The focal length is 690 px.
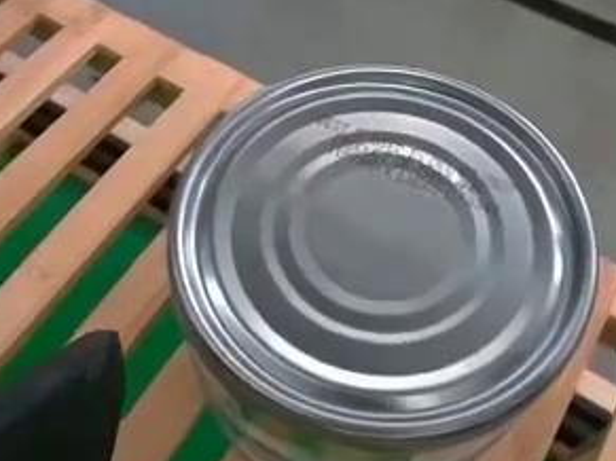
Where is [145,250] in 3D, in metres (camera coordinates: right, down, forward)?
(-0.050, 0.006, 0.212)

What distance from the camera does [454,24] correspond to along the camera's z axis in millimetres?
1653

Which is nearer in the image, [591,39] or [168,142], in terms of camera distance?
[168,142]

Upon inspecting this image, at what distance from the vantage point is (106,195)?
20.8 cm

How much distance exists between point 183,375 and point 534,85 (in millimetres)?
1519

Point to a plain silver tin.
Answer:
[384, 271]

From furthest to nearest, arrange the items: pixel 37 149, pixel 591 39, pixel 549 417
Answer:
pixel 591 39
pixel 37 149
pixel 549 417

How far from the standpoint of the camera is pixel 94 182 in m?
0.220

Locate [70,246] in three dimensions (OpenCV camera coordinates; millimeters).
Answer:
(-69, 5, 199)

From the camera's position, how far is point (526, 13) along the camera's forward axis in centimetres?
167.5

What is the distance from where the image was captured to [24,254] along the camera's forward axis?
0.208 metres

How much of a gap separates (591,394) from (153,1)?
166.0cm

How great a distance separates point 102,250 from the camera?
0.203 meters

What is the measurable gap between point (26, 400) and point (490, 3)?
1.785 meters

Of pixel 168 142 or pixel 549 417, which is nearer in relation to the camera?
pixel 549 417

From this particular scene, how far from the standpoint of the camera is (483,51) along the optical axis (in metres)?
1.603

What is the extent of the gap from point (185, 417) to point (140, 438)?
12mm

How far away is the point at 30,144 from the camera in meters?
0.216
